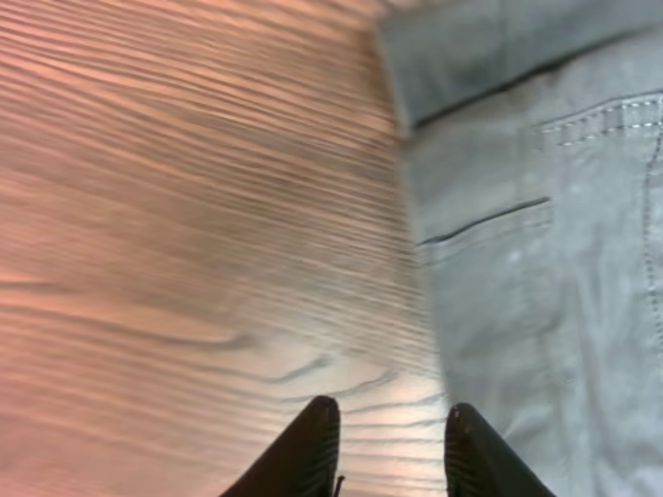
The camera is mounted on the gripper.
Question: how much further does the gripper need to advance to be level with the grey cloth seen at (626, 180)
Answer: About 10.4 cm

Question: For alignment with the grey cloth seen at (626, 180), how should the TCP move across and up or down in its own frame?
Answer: 9.1 cm to the right and 2.0 cm up

